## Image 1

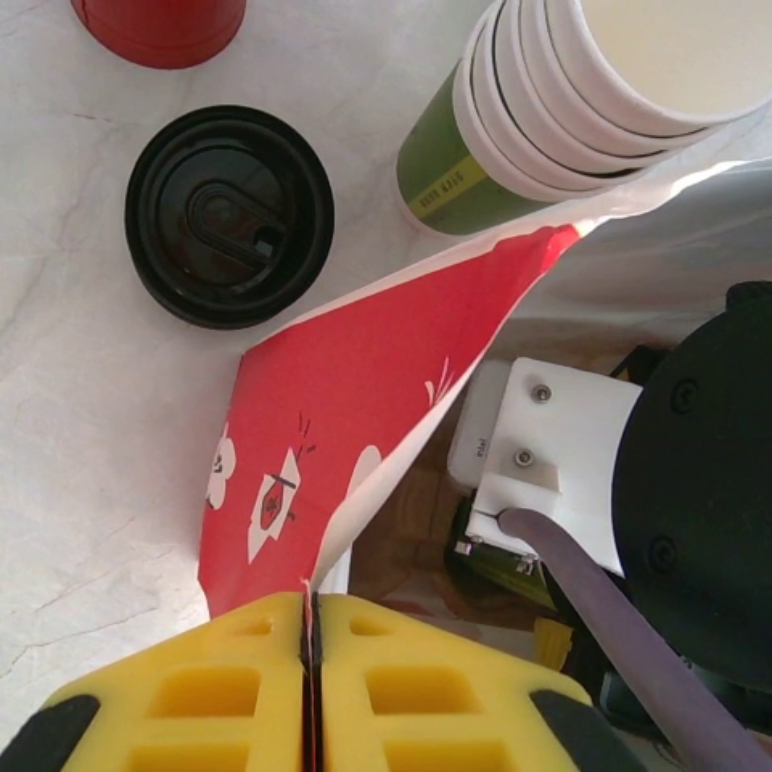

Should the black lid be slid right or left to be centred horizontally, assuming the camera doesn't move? right
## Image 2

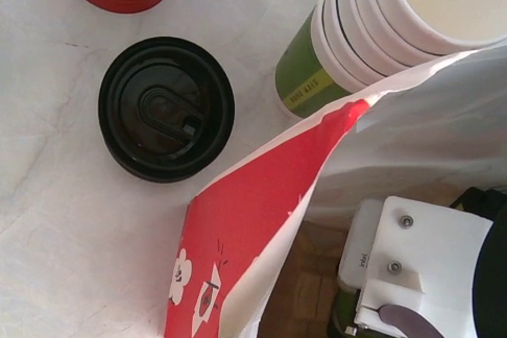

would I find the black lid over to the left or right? left
